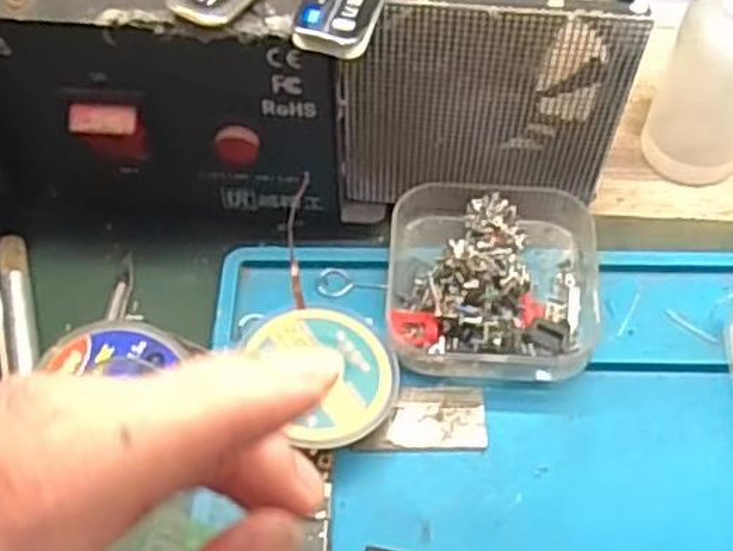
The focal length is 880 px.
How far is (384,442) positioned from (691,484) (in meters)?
0.09

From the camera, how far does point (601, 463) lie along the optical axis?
24.4cm

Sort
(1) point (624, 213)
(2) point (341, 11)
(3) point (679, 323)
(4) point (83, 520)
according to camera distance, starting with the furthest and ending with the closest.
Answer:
(1) point (624, 213) > (3) point (679, 323) > (2) point (341, 11) > (4) point (83, 520)

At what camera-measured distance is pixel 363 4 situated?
216mm

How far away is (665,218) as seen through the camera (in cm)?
29.6

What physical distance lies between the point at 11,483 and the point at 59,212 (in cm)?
19.1

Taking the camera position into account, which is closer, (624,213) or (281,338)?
(281,338)

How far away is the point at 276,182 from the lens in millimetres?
272

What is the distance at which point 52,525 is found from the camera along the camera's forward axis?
10.9 centimetres

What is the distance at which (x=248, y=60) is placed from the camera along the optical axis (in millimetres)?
230

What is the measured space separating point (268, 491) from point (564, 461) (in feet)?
0.40

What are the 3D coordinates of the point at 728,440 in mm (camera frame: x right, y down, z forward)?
(103, 47, 247)

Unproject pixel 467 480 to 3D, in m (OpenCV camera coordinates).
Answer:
(0.028, 0.057, 0.244)

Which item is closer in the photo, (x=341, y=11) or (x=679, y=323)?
(x=341, y=11)

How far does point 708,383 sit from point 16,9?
21.6 centimetres

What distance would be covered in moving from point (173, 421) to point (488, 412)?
0.489 ft

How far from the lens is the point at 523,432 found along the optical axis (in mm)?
250

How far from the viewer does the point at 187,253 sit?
12.13 inches

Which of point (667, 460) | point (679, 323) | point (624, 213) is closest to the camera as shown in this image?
point (667, 460)

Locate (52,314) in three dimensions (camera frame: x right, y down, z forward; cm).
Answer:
(-9.8, 1.2, 27.7)

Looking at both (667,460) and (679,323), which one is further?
(679,323)

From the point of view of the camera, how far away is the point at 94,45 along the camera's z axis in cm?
23.1

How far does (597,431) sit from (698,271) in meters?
0.07
